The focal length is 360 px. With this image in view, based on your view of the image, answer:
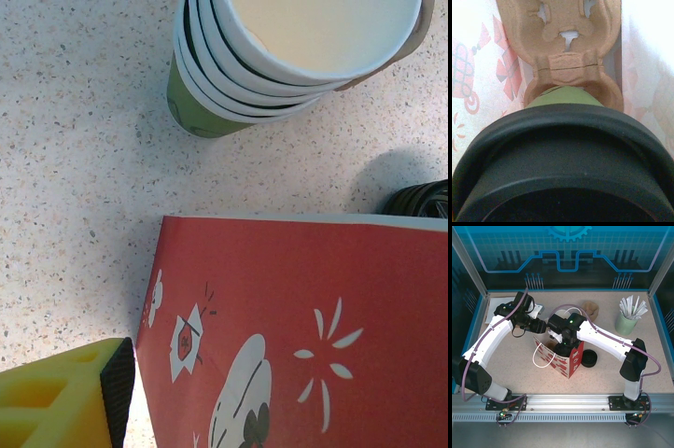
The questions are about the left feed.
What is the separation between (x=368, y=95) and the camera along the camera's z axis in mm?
347

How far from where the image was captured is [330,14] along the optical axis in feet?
0.466

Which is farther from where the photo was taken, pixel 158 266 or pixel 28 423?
pixel 158 266

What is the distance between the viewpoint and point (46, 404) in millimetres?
70

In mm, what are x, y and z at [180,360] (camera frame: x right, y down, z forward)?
(-19, 61, 161)

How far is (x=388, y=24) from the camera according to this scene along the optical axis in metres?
0.151

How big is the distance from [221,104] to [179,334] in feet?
0.379

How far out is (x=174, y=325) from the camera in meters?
0.180

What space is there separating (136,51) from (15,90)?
0.095 metres

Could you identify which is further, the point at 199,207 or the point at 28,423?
the point at 199,207

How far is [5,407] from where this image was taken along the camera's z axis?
0.058 m

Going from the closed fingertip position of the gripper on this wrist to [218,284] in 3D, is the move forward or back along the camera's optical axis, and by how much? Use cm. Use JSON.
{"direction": "forward", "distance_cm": 3.9}

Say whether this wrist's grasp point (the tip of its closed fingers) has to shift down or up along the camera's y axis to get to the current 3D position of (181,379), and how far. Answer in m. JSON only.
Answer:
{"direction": "down", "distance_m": 0.033}

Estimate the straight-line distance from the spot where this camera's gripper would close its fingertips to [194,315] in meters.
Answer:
0.062

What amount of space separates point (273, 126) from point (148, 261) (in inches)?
6.16

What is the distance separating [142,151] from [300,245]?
22.2cm

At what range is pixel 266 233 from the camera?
4.11 inches

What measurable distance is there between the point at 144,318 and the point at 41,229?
0.102 metres

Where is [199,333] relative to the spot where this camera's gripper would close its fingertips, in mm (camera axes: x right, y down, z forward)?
(-5, 9, 51)

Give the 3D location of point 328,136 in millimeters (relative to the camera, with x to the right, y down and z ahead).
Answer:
(95, -79, 335)

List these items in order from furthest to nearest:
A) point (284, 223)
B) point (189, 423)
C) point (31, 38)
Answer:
point (31, 38) > point (189, 423) > point (284, 223)

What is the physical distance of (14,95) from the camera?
0.833 ft

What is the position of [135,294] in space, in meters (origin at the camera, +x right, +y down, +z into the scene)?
(-0.071, 0.056, 0.284)

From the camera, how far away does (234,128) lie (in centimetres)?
23.7

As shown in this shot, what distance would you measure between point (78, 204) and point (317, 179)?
206 millimetres

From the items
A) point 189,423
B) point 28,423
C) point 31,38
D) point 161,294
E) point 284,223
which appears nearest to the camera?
point 28,423
